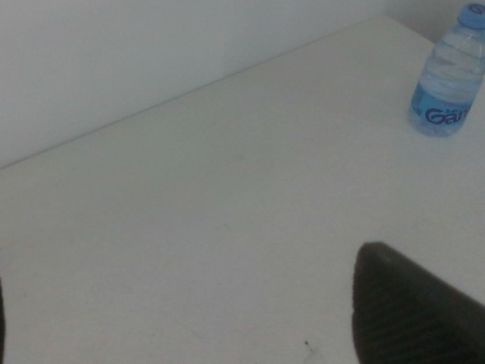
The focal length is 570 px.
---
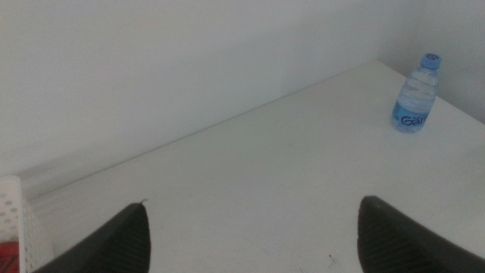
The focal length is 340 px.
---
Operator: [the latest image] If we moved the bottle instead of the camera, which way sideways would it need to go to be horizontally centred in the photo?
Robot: left
